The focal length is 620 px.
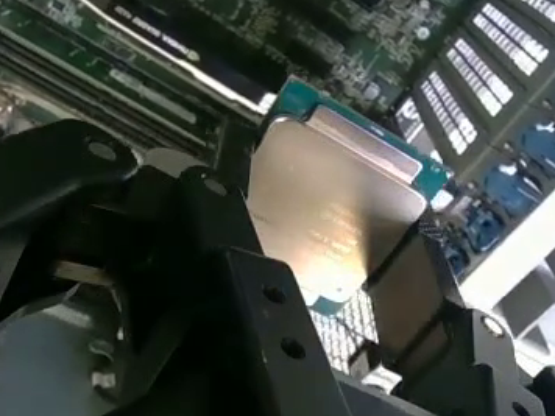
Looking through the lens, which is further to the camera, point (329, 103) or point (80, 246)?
point (329, 103)

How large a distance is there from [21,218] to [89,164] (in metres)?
0.02

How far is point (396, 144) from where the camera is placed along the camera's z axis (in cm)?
13.7

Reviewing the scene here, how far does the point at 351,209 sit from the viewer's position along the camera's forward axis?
0.14 m

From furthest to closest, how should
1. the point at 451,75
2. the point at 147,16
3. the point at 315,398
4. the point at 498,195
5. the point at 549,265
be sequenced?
the point at 549,265 > the point at 451,75 > the point at 147,16 > the point at 498,195 > the point at 315,398

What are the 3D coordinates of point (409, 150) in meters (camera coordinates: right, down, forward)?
(0.030, -0.013, 0.137)

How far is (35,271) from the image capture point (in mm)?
100

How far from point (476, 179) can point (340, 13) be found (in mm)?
125

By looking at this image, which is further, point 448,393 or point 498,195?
point 498,195

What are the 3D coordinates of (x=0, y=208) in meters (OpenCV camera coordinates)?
(-0.038, 0.000, 0.086)

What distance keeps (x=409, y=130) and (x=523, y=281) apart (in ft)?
0.57

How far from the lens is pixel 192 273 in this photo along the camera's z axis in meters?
0.10

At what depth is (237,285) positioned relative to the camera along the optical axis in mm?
85

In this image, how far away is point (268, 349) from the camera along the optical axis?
0.08m

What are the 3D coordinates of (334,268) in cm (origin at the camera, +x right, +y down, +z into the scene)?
(1.4, 1.5, 15.2)

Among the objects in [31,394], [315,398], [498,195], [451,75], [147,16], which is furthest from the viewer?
[31,394]

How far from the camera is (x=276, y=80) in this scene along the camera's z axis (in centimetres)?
33.3

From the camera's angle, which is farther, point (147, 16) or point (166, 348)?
point (147, 16)

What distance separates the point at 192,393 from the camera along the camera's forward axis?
7.6 cm

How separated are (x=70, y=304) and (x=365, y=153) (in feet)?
1.08

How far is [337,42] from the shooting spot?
321mm

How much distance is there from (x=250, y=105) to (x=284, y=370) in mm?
203

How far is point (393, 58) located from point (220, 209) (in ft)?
0.79
